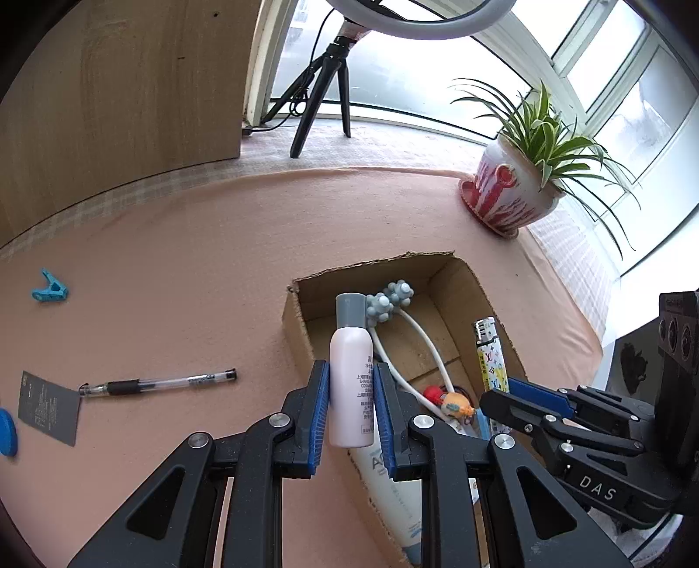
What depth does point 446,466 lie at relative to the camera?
5.9 cm

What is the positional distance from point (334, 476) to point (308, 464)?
0.458 ft

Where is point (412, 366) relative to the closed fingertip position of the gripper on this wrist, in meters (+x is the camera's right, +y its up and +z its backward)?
(0.056, -0.027, -0.105)

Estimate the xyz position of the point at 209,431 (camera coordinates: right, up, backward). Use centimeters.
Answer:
(-10.4, -9.8, -16.1)

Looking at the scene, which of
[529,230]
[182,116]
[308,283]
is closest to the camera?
[308,283]

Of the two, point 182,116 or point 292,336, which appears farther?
point 182,116

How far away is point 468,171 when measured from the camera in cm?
53.5

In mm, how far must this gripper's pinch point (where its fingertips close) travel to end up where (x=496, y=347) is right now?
97

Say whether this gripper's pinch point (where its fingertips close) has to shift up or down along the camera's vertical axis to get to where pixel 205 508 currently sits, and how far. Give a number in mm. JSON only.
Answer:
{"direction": "down", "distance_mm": 20}

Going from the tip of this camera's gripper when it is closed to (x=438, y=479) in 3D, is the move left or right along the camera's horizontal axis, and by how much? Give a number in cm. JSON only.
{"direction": "right", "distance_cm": 2.3}

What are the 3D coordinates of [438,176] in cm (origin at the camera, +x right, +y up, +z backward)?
(16.4, 22.9, -45.2)

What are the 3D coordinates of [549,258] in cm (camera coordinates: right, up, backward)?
(45.2, 9.1, -48.7)

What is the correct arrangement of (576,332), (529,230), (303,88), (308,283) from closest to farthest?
(308,283) → (303,88) → (576,332) → (529,230)

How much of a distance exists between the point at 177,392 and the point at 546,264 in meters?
0.640

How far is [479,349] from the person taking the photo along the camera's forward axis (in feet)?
0.514

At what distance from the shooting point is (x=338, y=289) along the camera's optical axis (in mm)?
207

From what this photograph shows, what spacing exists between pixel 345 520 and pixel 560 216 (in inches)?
41.58

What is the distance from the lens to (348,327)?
0.123 m

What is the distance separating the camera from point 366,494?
122 mm

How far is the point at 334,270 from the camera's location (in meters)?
0.185

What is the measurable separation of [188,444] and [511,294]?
41.7 cm

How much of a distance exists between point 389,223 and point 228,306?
218 millimetres

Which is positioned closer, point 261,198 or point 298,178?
point 261,198

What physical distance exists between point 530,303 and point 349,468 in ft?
1.247

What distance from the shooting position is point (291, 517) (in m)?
0.147

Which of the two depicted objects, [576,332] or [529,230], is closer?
[576,332]

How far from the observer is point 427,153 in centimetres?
50.2
